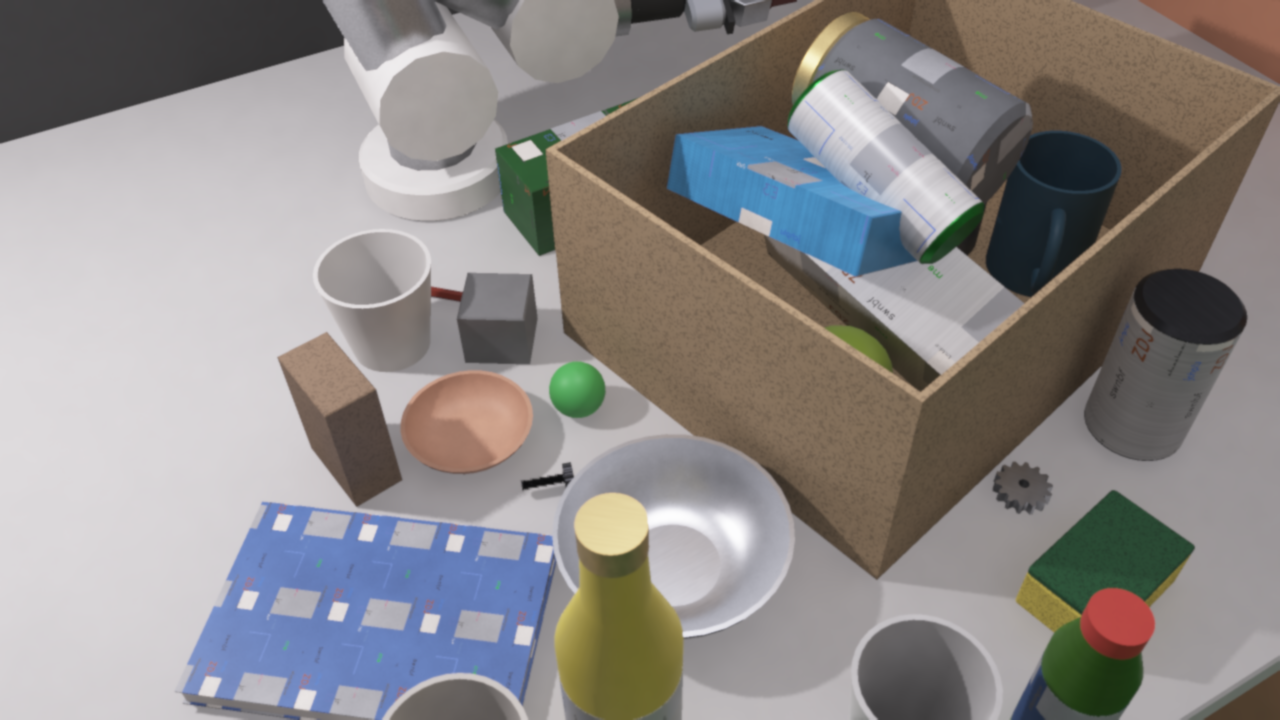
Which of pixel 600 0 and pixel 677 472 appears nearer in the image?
pixel 677 472

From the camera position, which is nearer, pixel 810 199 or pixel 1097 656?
pixel 1097 656

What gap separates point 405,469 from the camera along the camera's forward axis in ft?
2.50

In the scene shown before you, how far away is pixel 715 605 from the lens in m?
0.68

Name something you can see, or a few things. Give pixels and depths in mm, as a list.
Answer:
- gear (1022,487): 731 mm
- can (884,164): 695 mm

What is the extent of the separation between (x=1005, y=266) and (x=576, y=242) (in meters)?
0.34

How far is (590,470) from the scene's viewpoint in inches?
27.80

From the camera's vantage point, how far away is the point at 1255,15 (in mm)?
1049

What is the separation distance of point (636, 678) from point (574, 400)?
0.29 meters

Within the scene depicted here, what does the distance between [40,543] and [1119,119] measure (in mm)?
824

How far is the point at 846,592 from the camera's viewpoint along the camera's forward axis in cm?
69.0

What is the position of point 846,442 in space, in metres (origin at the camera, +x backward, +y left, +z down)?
(-0.641, -0.119, 0.047)

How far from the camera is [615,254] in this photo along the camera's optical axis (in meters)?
0.73

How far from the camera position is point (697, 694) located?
2.120ft

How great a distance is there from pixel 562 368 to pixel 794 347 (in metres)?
0.20

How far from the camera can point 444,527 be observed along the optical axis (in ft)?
2.33

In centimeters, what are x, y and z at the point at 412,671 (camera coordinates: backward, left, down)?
(-64.2, 13.1, 17.9)

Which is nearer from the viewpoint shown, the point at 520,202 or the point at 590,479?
the point at 590,479
